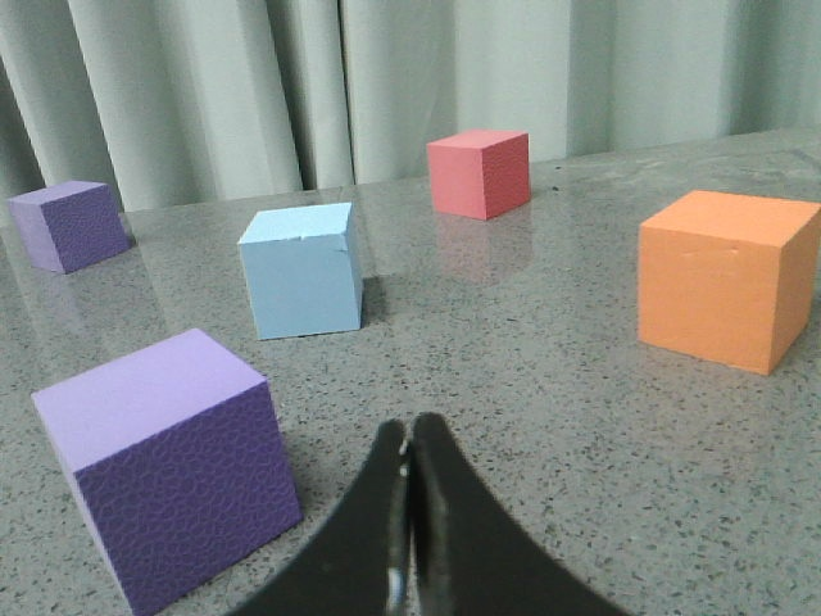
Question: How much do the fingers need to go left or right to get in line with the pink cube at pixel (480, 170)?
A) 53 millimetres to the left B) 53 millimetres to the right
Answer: B)

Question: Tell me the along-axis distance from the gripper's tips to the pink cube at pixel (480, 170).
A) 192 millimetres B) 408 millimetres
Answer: B)

